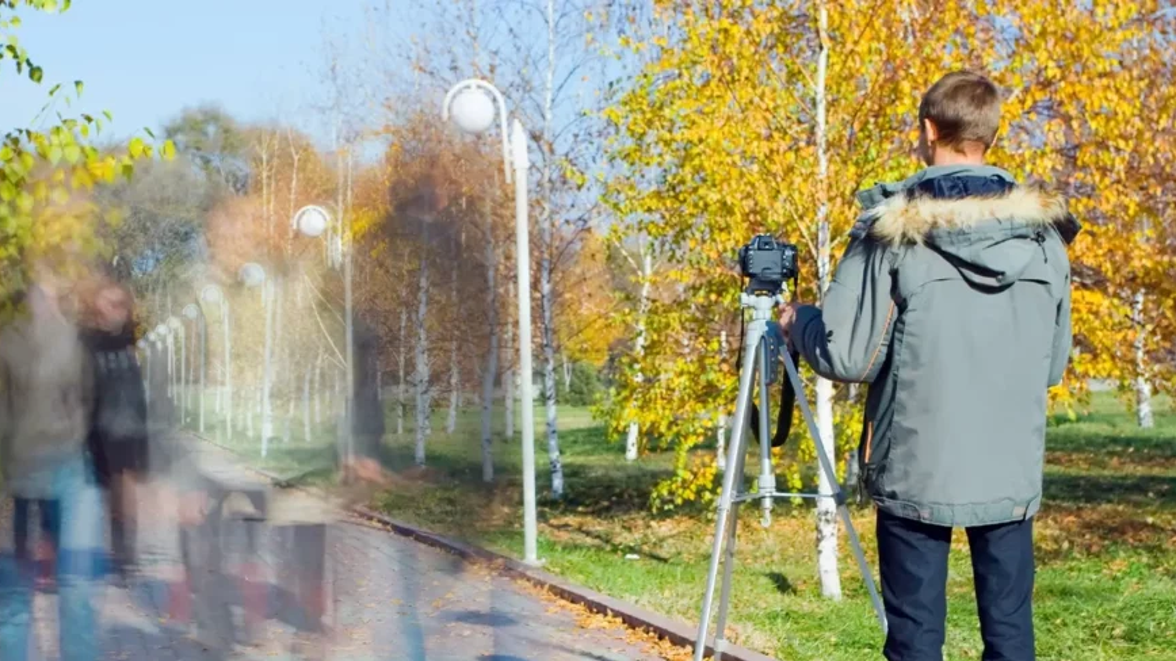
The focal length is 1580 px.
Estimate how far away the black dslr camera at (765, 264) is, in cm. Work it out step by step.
Opposite edges: (768, 234), (768, 293)
Physical size ≈ 17.9 cm
Size in the image = 293 - 234 = 59 px
Depth = focal length * physical size / size in the image = 1580 * 17.9 / 59 = 479.4 cm
